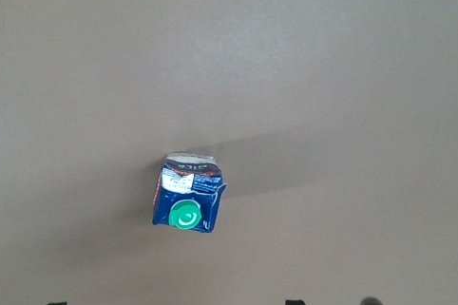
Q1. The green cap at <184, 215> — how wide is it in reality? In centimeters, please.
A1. 3.4

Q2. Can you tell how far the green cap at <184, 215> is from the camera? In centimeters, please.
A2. 39.2

